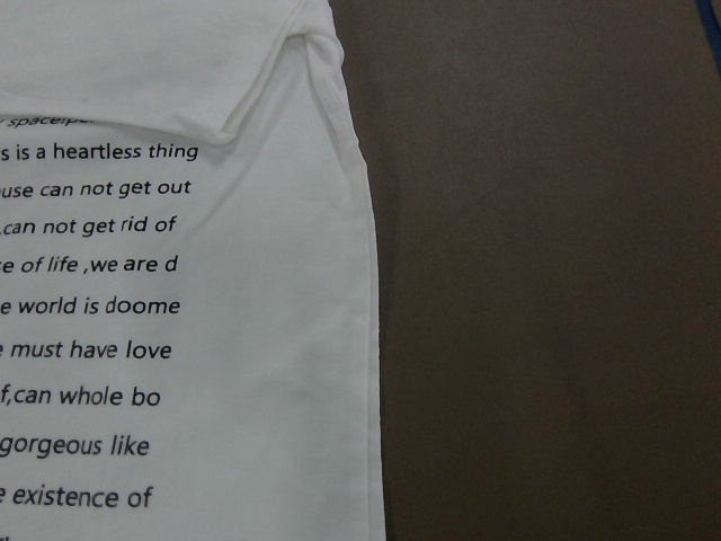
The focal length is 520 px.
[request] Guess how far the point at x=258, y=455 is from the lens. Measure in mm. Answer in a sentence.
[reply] I'd estimate 236 mm.
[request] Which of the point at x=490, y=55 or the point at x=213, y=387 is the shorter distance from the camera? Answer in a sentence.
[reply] The closer one is the point at x=213, y=387.
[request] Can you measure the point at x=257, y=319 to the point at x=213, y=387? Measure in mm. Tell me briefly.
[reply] Around 38 mm.
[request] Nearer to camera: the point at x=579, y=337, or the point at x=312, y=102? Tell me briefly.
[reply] The point at x=579, y=337.
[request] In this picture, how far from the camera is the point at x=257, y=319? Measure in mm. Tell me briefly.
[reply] Looks like 257 mm.
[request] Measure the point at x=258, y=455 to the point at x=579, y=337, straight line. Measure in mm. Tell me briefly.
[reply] Straight line: 158 mm.
